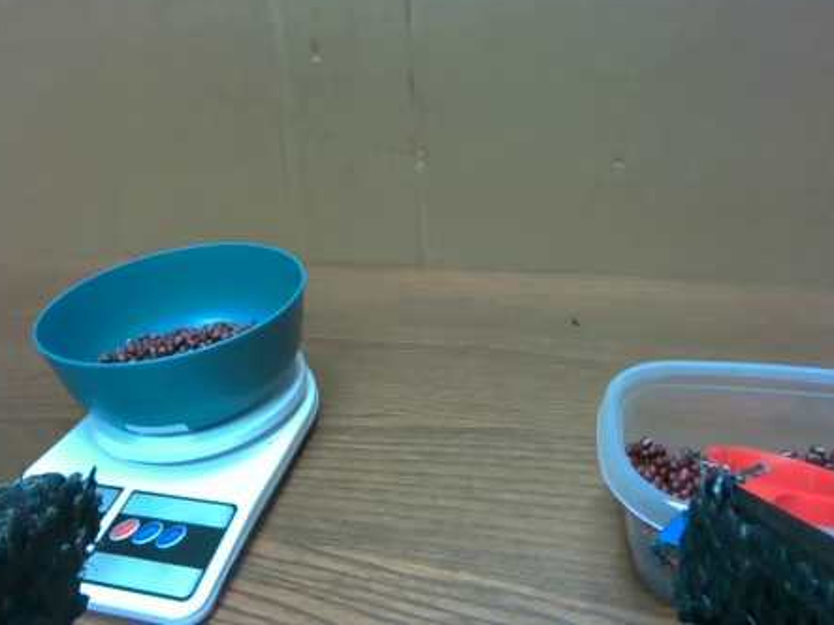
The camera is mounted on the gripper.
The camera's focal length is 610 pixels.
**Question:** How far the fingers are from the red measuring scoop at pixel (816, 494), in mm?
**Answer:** approximately 258 mm

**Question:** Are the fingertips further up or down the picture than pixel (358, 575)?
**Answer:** up

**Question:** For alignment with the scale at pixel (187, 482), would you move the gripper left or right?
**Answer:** left

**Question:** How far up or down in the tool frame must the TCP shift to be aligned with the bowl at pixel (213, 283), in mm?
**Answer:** down 121 mm

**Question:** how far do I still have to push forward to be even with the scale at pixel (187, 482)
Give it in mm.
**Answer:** approximately 194 mm

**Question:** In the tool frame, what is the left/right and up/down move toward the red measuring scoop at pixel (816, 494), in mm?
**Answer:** right 184 mm / down 123 mm

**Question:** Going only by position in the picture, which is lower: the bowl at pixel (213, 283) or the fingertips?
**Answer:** the fingertips

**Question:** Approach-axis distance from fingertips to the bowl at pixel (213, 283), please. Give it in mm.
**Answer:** approximately 349 mm

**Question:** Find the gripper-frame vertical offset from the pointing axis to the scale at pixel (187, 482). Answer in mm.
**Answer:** down 175 mm

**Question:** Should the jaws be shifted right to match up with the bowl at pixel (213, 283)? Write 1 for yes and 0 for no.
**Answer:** 0

